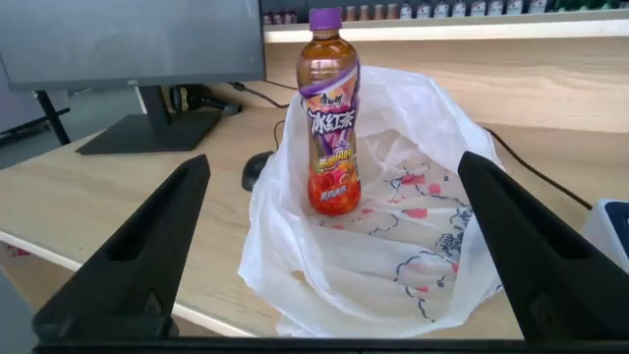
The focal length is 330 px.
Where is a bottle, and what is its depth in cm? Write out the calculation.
Position in the image: (328, 64)
Edges: (306, 111), (356, 111)
Size in pixels = 356 - 306 = 50 px
Real size: about 5.1 cm
Depth = focal length * real size / size in pixels = 330 * 5.1 / 50 = 33.7 cm
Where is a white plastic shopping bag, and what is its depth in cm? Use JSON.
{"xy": [380, 270], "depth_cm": 30.5}
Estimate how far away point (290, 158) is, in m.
0.360
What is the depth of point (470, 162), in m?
0.114
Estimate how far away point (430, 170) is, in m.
0.449
